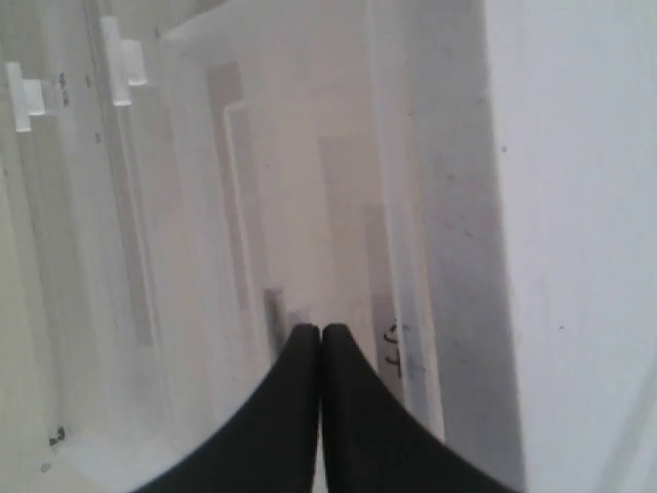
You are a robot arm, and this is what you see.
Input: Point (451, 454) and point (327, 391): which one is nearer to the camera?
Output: Point (451, 454).
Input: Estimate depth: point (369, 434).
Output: It's about 2.9 inches away.
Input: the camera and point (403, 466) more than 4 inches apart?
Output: No
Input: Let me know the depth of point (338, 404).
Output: About 3.3 inches from the camera.
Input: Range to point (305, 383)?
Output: Close to 3.5 inches.
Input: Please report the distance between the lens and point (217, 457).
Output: The depth is 2.6 inches.
